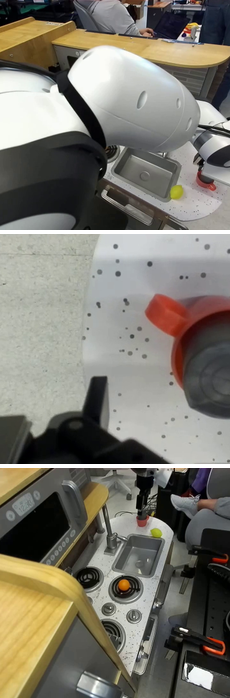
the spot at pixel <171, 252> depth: 199 mm.
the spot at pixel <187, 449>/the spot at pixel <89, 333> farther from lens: The spot at pixel <187, 449>.
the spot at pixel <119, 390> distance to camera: 240 mm.
